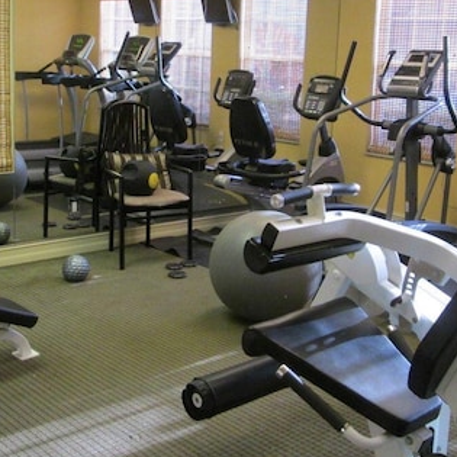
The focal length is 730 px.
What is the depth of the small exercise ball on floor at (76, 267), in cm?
426.2
